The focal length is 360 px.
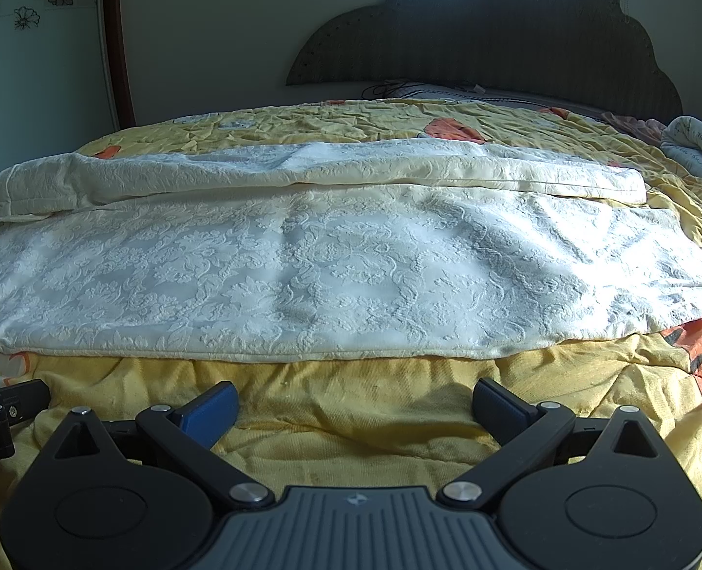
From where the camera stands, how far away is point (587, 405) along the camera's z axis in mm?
121

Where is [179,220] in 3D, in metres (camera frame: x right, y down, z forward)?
(-0.116, -0.045, 0.226)

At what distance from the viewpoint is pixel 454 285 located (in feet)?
0.573

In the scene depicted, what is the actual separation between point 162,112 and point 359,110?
1150 millimetres

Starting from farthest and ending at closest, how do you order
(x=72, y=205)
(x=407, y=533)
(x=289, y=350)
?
(x=72, y=205) > (x=289, y=350) > (x=407, y=533)

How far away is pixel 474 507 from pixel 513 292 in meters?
0.135

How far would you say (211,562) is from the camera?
0.037 meters

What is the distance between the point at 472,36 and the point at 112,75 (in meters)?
1.456

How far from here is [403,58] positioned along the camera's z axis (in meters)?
1.172

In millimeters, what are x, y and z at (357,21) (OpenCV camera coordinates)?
(20, -978, 1092)

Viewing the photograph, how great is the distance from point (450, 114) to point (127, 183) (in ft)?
1.727

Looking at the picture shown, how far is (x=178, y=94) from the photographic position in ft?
4.073

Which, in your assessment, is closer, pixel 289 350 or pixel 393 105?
pixel 289 350

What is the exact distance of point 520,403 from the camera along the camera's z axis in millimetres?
95

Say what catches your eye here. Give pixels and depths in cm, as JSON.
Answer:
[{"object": "dark scalloped headboard", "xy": [482, 37], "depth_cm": 110.7}]

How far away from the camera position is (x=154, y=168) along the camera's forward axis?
258 millimetres

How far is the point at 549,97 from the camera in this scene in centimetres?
124.0

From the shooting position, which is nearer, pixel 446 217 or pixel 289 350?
pixel 289 350
